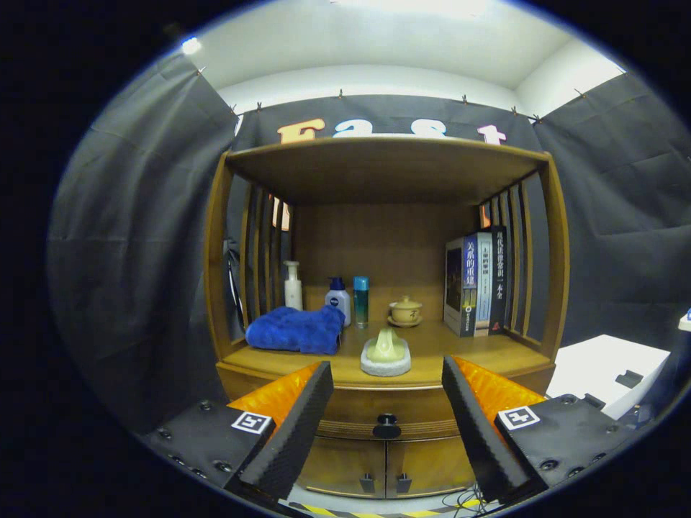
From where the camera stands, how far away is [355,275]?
661mm

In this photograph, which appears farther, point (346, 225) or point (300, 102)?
point (300, 102)

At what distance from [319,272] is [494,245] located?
1.576 feet

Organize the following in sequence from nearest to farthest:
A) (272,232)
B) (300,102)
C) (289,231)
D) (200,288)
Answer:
(272,232) → (289,231) → (200,288) → (300,102)

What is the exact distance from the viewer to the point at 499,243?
403mm

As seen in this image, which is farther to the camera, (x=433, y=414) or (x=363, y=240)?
(x=363, y=240)

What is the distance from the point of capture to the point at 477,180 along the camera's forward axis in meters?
0.404

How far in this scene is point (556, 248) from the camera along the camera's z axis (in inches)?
9.86

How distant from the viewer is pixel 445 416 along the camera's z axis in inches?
9.81

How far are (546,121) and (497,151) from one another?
1.592 m

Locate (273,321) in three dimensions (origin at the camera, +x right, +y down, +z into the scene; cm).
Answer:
(-14.2, 13.5, 41.3)

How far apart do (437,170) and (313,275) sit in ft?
1.558

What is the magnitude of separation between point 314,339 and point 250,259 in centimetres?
24.6

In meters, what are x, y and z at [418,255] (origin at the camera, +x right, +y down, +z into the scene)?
(0.203, -0.011, 0.626)

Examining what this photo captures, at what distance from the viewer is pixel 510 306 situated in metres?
0.387

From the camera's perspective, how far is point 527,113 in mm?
960

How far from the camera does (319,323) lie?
432 millimetres

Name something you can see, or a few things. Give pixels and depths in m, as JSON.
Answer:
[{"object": "countertop", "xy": [475, 349], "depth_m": 0.351}, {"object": "wooden cabinet", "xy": [558, 274], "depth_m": 0.243}, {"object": "closed drawer", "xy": [360, 404], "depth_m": 0.275}]
